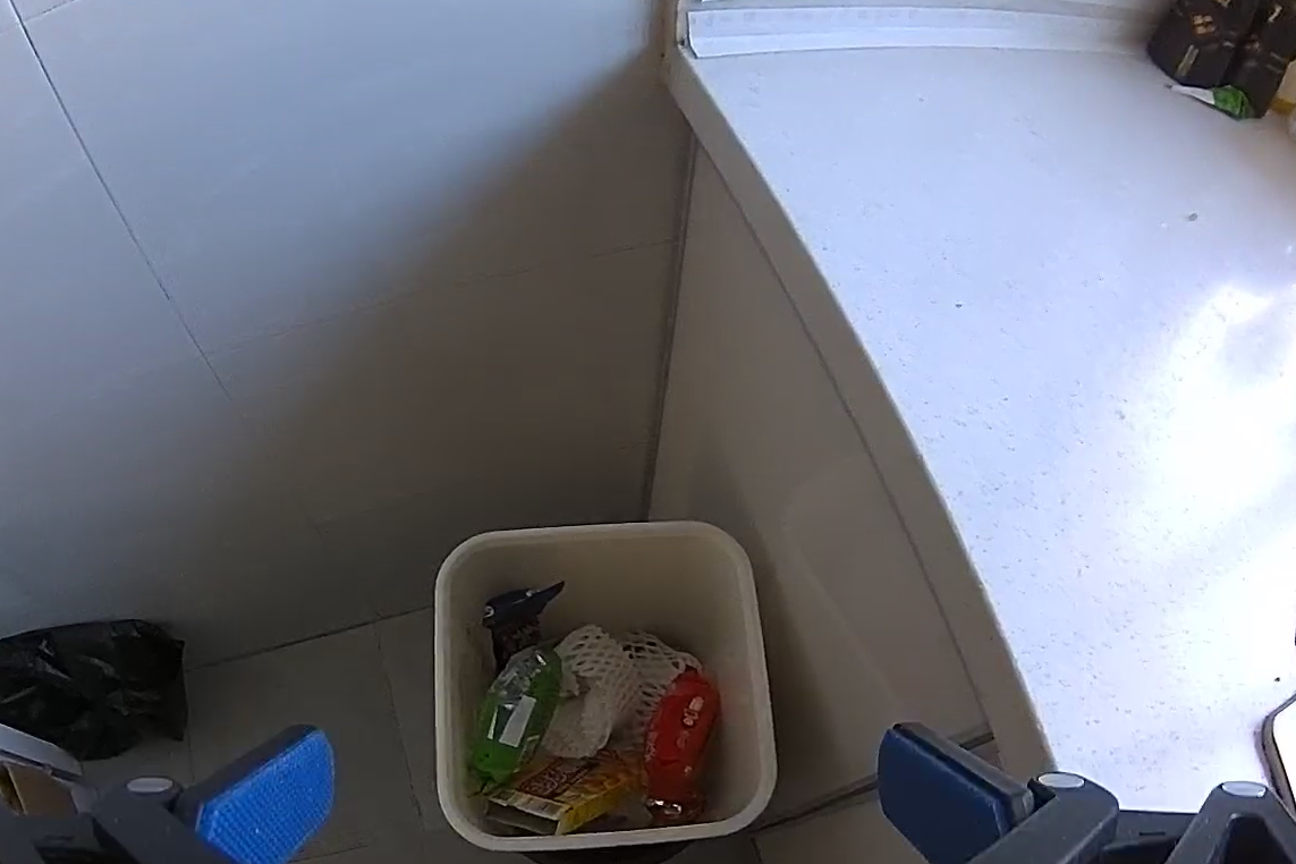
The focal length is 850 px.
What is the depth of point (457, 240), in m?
0.497
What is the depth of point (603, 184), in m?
0.491
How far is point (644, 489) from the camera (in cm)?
89.1
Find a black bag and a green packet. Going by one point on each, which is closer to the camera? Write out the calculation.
Black bag: pixel (99, 688), depth ≈ 82.7 cm
Green packet: pixel (514, 714), depth ≈ 60.6 cm
Compare the depths: 60.6 < 82.7
Answer: green packet
